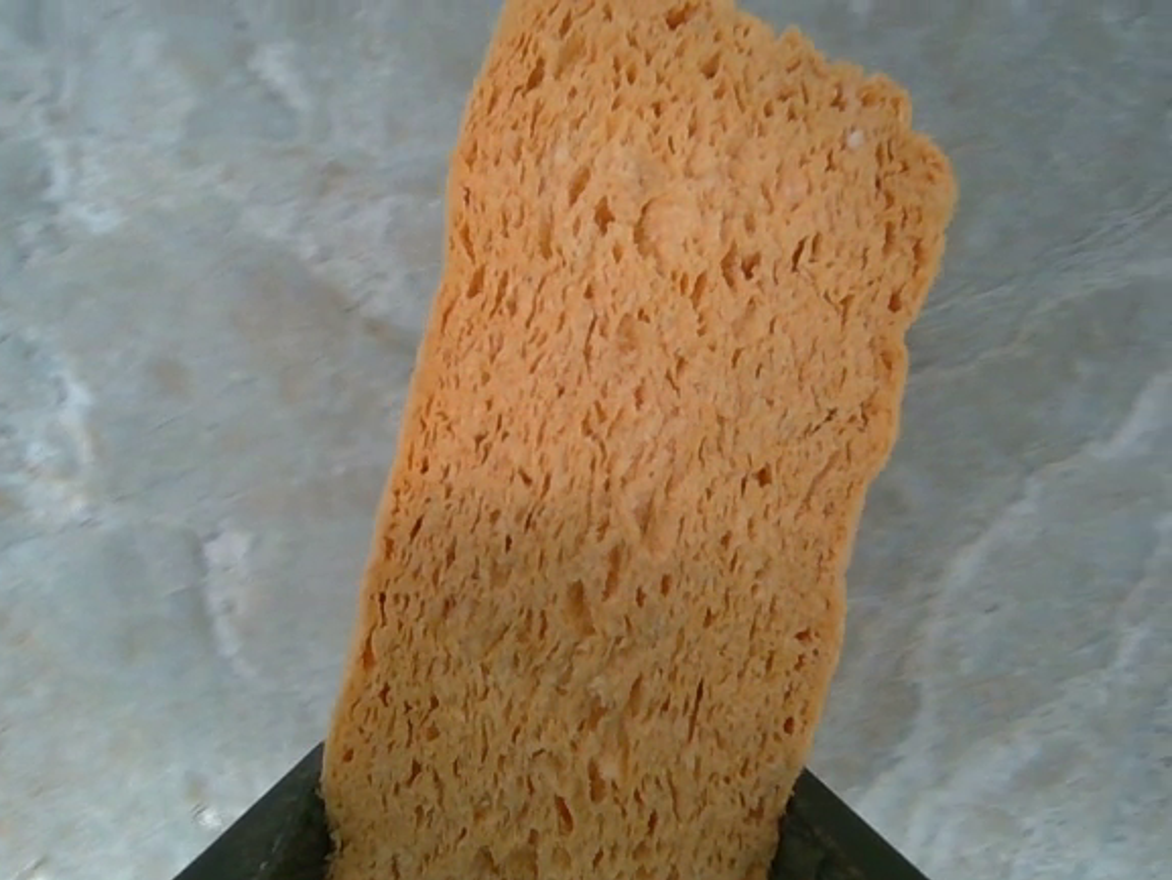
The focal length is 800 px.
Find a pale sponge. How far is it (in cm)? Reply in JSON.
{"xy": [699, 212], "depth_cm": 6.9}
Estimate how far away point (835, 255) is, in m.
0.07
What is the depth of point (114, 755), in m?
0.13
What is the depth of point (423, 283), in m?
0.14
